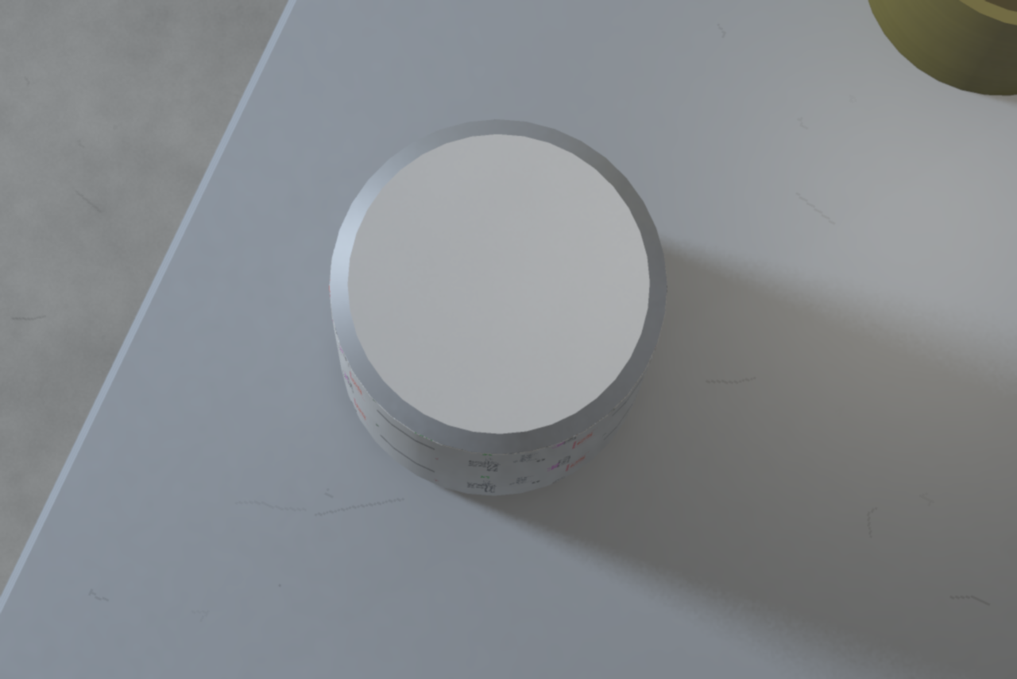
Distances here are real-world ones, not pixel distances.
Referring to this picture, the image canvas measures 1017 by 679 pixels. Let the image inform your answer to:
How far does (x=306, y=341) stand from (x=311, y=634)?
0.232ft

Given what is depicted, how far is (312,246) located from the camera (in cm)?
110.4

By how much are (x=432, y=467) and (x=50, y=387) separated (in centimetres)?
94.7

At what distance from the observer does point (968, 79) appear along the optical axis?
1.097 meters

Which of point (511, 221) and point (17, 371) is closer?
point (511, 221)

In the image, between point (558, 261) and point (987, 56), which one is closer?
point (558, 261)

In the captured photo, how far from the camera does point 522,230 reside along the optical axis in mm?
994

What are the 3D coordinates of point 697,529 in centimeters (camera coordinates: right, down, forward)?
(4.6, 4.6, 109.7)

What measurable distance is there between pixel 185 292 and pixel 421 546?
84 millimetres

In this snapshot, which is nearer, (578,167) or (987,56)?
(578,167)

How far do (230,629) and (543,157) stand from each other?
16.4 centimetres

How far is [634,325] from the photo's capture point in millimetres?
992

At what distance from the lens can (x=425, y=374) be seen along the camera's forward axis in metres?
0.990

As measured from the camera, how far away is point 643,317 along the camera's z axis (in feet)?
3.255

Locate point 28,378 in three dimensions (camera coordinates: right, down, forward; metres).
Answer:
(-0.209, 0.017, 1.982)

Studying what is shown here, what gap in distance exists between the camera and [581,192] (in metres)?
0.995

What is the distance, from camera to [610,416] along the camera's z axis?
1.006m
